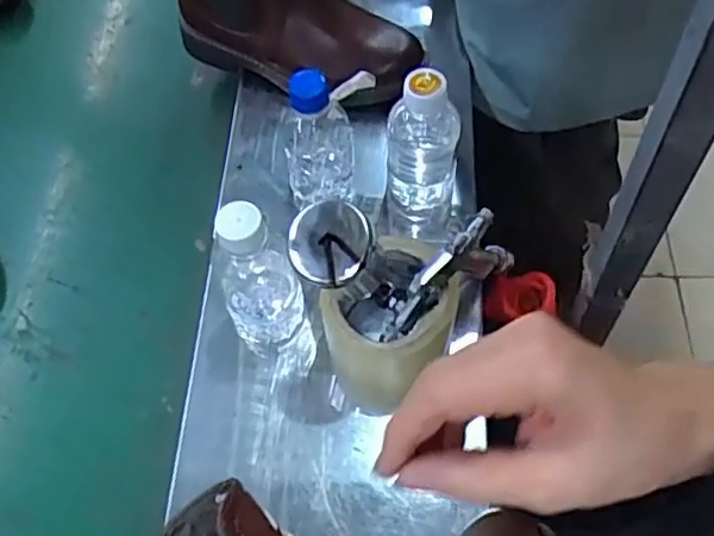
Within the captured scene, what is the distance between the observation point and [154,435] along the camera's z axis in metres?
0.564

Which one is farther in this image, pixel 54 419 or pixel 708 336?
pixel 708 336

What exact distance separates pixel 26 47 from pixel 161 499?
0.619 m

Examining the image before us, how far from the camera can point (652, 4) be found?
24.39 inches

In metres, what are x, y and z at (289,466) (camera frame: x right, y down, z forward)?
(-0.050, 0.147, 0.522)

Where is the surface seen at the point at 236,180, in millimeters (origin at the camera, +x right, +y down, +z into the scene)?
(-112, -81, 657)

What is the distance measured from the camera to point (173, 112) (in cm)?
81.6

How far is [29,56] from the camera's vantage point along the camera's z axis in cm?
86.8

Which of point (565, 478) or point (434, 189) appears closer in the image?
point (565, 478)

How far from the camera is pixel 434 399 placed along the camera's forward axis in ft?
0.927

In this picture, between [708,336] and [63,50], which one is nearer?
[63,50]

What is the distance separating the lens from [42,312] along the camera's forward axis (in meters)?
0.635

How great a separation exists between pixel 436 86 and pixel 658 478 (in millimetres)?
338

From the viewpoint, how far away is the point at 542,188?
0.756 m

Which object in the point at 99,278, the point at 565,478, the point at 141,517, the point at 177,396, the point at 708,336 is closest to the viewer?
the point at 565,478

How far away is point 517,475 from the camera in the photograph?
282mm

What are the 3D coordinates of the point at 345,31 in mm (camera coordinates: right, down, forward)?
(-11, -230, 686)

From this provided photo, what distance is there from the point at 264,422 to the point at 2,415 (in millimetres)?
228

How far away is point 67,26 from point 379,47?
42.6cm

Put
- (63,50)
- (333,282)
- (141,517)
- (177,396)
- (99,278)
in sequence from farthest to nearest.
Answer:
(63,50), (99,278), (177,396), (141,517), (333,282)

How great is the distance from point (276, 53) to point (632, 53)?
1.112ft

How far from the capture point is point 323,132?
0.622 m

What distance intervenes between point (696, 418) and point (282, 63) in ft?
1.737
